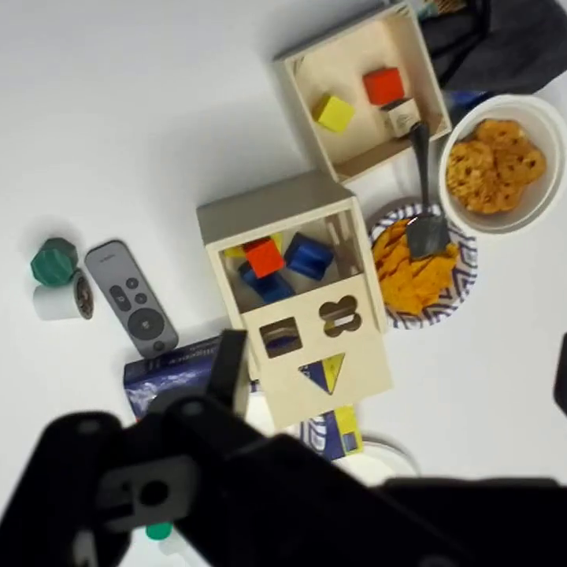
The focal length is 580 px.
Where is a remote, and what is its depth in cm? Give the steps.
Pixel: (131, 298)
Edge pixels: (98, 245), (164, 350)
Apparent size = √((164 − 98)² + (350 − 245)²) = 124 px
True size ≈ 13.9 cm
Depth = focal length × true size / apparent size = 580 × 13.9 / 124 = 65.0 cm
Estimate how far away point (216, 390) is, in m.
0.125
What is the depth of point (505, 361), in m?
0.767
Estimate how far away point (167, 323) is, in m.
0.649
